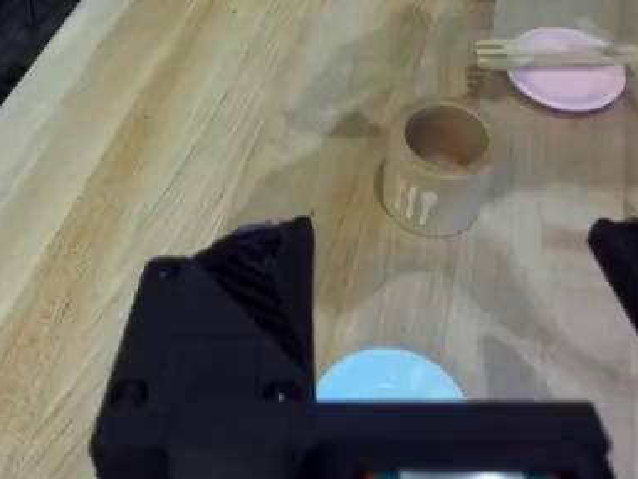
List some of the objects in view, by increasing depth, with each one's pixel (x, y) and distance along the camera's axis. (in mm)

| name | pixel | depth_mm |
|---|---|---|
| light blue plate | [371, 373] | 300 |
| wooden cup | [440, 152] | 353 |
| pink plate | [571, 89] | 412 |

